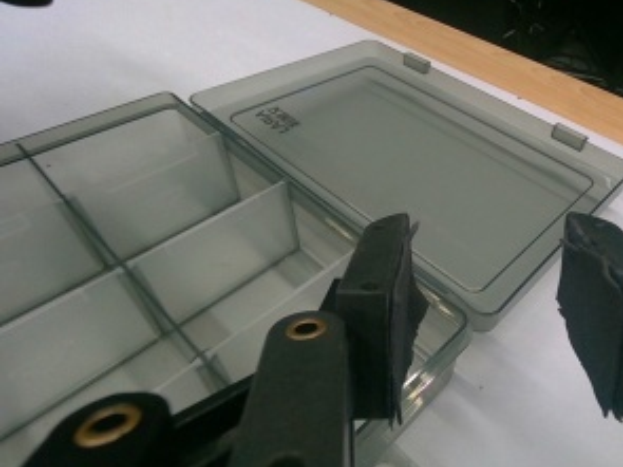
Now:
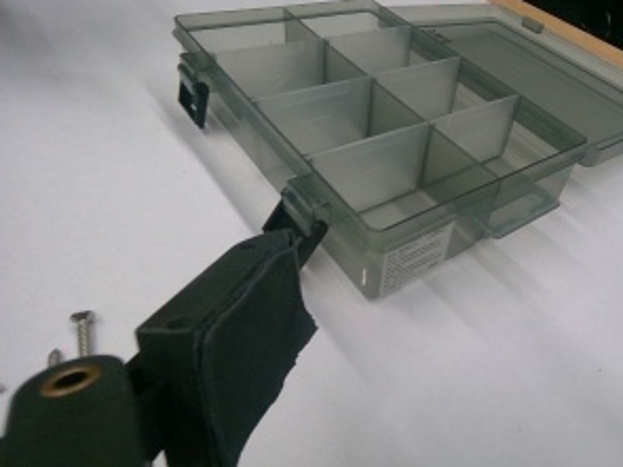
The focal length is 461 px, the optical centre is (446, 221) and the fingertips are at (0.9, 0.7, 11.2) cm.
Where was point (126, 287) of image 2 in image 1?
out of view
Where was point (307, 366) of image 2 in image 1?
out of view
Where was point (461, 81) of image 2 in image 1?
[300, 206]
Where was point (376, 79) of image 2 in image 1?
[134, 268]
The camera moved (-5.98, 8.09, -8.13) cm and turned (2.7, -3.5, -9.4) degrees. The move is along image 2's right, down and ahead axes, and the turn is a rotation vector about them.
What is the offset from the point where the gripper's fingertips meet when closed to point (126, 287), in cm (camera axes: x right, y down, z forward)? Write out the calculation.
In image 1: out of view, so can't triangulate
Estimated depth ≈ 17.5 cm
Right of the camera ≈ -12.3 cm
Down from the camera ≈ 2.5 cm
Offset = (right, down, depth) − fingertips = (-12.3, 2.5, 17.5) − (0.9, 0.7, 11.2) = (-13.2, 1.8, 6.3) cm
Would the fingertips close on that exact spot? no
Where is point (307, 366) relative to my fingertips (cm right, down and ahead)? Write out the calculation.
In image 1: out of view, so can't triangulate
Estimated depth ≈ 16.5 cm
Right of the camera = (x − centre x) × depth ÷ focal length = (307 − 446) × 16.5 ÷ 461 = -5.0 cm
Down from the camera = (y − centre y) × depth ÷ focal length = (366 − 221) × 16.5 ÷ 461 = 5.2 cm
Offset = (right, down, depth) − fingertips = (-5.0, 5.2, 16.5) − (0.9, 0.7, 11.2) = (-5.9, 4.5, 5.3) cm
Would the fingertips close on that exact spot? no
